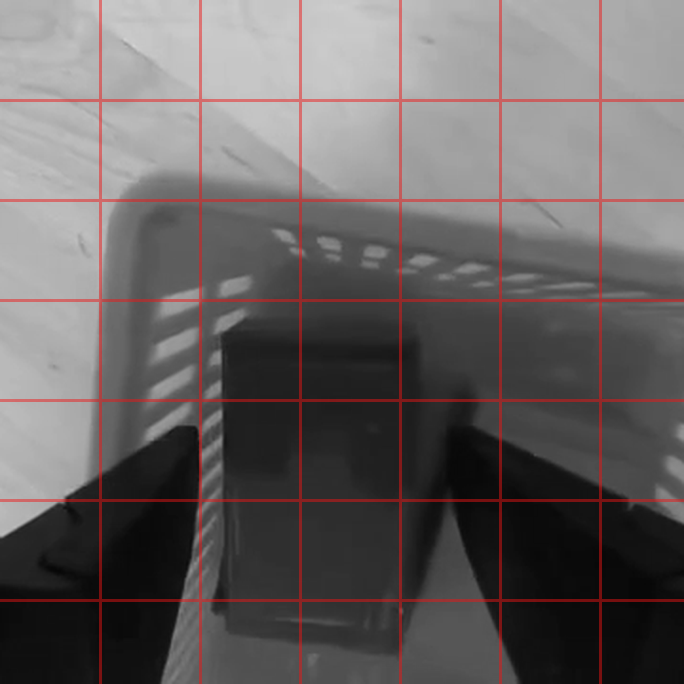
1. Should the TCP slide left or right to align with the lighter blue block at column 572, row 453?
right
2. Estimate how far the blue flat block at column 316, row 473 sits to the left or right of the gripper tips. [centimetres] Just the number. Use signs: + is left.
0.1
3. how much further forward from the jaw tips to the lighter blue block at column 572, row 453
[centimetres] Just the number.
0.8
